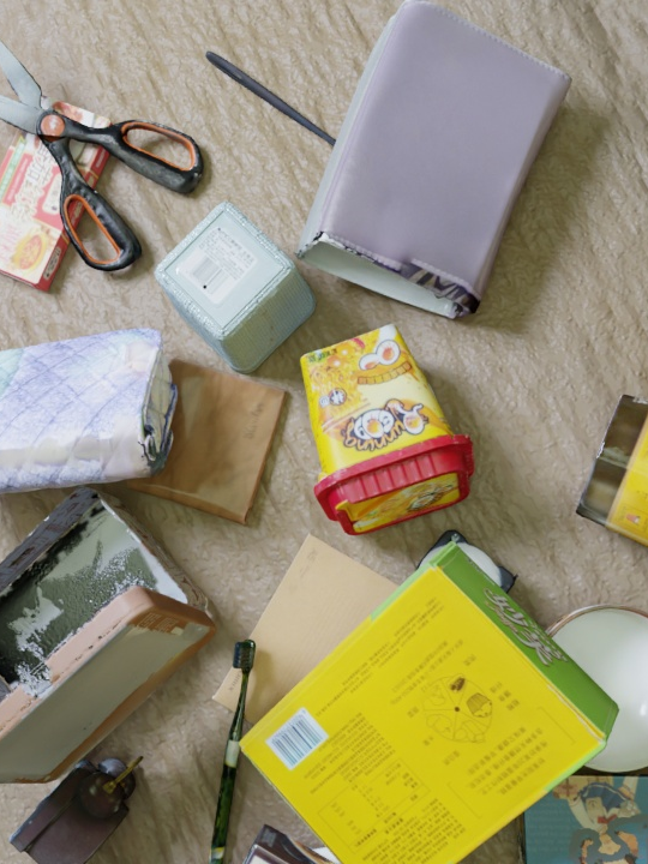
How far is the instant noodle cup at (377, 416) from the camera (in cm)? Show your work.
Edge pixels: (353, 337), (413, 518)
Actual span ≈ 14.2 cm
Apparent span = √((413 - 353)² + (518 - 337)²) = 191 px
Focal length ≈ 1100 px
Distance from the camera = focal length × actual span / apparent span = 1100 × 14.2 / 191 = 81.8 cm
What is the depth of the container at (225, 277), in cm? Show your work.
Edge pixels: (184, 237), (287, 339)
Actual span ≈ 11.1 cm
Apparent span = √((287 - 184)² + (339 - 237)²) = 145 px
Distance from the camera = focal length × actual span / apparent span = 1100 × 11.1 / 145 = 84.2 cm
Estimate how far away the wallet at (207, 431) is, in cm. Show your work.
Edge pixels: (229, 373), (186, 506)
Actual span ≈ 11.2 cm
Apparent span = √((229 - 186)² + (506 - 373)²) = 140 px
Distance from the camera = focal length × actual span / apparent span = 1100 × 11.2 / 140 = 88.0 cm
